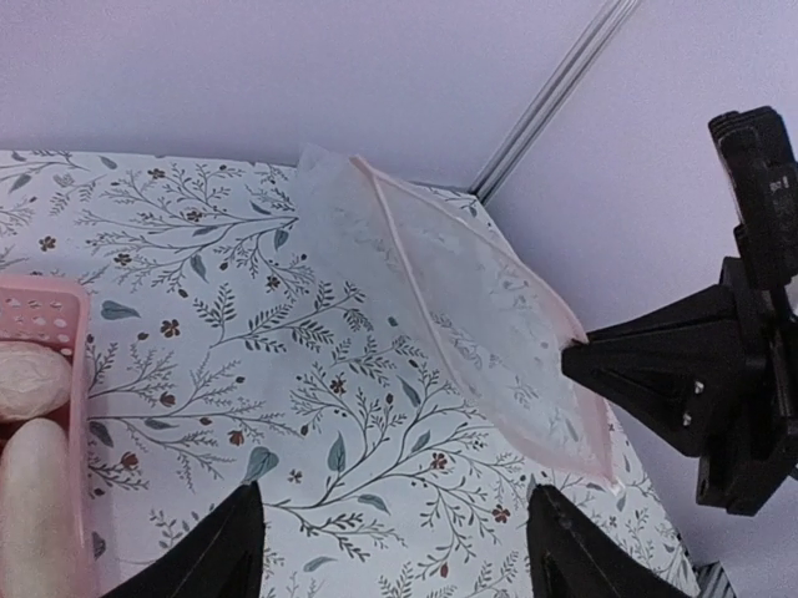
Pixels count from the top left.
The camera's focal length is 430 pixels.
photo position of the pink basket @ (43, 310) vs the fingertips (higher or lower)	higher
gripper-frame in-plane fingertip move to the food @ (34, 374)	20.6 cm left and 3.1 cm down
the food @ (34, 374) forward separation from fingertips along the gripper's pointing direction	7.8 cm
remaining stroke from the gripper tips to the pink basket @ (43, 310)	10.2 cm
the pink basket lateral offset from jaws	20.4 cm left
